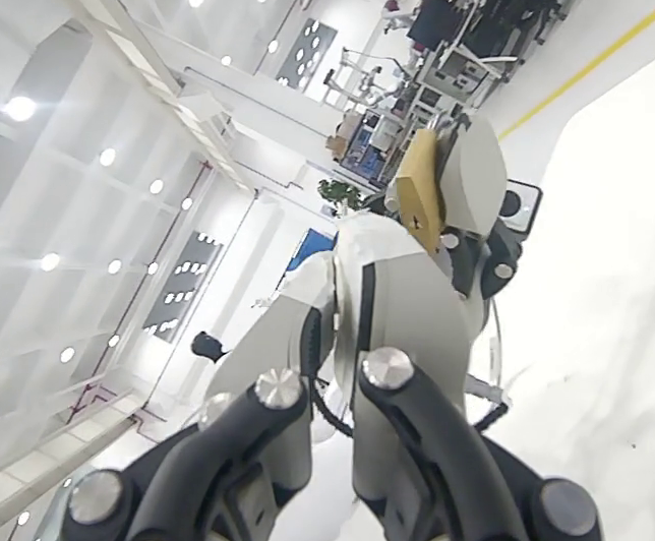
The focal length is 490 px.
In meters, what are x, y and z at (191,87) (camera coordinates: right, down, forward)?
(-1.521, -2.127, 5.431)

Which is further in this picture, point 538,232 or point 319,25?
point 319,25

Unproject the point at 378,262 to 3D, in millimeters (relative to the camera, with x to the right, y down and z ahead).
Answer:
(14, -3, 122)

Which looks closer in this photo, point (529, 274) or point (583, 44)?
point (529, 274)

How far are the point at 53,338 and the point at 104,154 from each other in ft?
7.917

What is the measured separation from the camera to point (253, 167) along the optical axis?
6.833 metres

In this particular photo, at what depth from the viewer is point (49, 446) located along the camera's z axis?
21.069ft

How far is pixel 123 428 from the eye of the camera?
6933mm

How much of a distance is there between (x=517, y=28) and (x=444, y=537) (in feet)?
18.437

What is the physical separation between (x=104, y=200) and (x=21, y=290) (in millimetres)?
1396

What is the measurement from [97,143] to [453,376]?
5.831 metres

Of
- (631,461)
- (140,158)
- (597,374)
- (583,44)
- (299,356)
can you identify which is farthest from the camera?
(140,158)

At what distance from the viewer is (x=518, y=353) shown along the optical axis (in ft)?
1.702

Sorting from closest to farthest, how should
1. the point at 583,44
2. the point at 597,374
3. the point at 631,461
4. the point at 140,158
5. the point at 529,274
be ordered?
1. the point at 631,461
2. the point at 597,374
3. the point at 529,274
4. the point at 583,44
5. the point at 140,158

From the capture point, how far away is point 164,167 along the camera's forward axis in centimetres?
652.9

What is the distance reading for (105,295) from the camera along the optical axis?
6538mm

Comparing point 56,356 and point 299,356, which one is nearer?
point 299,356

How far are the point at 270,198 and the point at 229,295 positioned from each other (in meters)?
1.507

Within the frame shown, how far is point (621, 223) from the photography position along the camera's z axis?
43.6cm

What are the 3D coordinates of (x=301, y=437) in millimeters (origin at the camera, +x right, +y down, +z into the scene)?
(-5, 33, 99)

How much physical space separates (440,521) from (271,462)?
3.2 centimetres

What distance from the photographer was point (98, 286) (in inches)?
247.79

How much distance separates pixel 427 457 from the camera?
0.085 m
